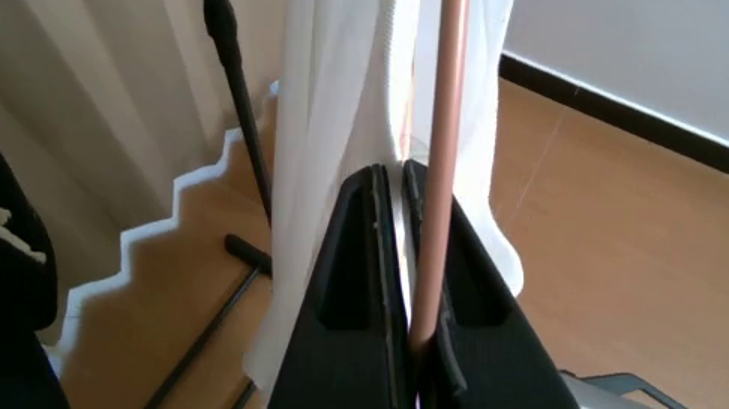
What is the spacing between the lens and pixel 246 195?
1.315 metres

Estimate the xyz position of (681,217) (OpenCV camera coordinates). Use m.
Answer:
(0.844, 0.036, 1.293)

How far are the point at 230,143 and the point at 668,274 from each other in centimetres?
121.3

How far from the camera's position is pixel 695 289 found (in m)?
1.193

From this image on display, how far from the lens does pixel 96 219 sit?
104.5 cm

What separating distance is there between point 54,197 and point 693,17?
142.9 cm

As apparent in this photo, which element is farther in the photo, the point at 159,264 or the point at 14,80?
the point at 159,264

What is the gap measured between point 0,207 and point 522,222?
1156 millimetres

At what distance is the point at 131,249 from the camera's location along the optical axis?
120.6 centimetres

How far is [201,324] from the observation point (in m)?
1.129

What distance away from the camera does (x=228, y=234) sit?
1.235 metres

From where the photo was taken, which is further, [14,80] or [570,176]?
[570,176]

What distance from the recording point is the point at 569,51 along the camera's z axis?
1357mm

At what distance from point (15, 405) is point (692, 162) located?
63.05 inches

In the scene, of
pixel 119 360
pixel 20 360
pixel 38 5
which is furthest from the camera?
pixel 119 360

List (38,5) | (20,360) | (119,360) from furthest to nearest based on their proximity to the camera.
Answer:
(119,360) > (38,5) > (20,360)

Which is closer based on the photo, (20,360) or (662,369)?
(20,360)

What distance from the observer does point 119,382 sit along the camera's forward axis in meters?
1.058

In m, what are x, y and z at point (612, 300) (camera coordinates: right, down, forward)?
(0.604, 0.234, 1.183)

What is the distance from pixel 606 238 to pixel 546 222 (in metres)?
0.155

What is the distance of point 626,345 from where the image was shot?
1128 mm

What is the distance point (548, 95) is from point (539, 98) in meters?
0.030

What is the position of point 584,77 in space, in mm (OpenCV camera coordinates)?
(628, -364, 1389)
